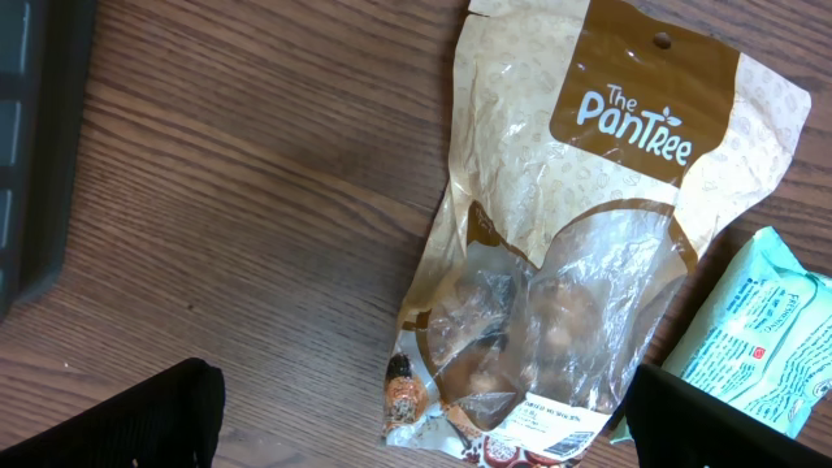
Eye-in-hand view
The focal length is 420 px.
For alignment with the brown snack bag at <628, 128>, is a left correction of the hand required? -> No.
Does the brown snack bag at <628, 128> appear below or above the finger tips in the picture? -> Above.
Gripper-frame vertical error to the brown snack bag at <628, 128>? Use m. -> Up: 0.04 m.
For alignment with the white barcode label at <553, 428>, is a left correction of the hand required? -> No.
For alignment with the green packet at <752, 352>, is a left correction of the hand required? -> No.
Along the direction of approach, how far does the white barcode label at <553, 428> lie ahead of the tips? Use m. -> About 0.06 m.
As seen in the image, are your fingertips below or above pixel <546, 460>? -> Above.
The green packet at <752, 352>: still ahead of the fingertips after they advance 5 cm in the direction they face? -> Yes.
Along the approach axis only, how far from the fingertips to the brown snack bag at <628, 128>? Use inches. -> About 4 in.
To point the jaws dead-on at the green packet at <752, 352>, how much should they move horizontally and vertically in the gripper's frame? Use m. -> Right: 0.15 m; down: 0.06 m.
